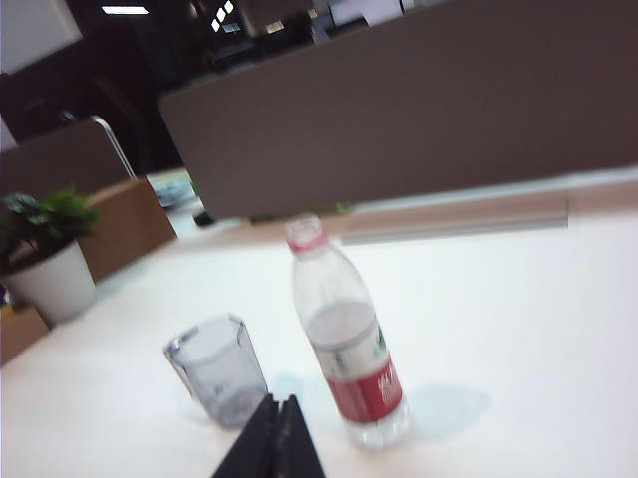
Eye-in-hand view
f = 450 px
(1) Locate a potted plant with one point.
Solution: [50, 259]
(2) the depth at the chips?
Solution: I can't see the chips here.
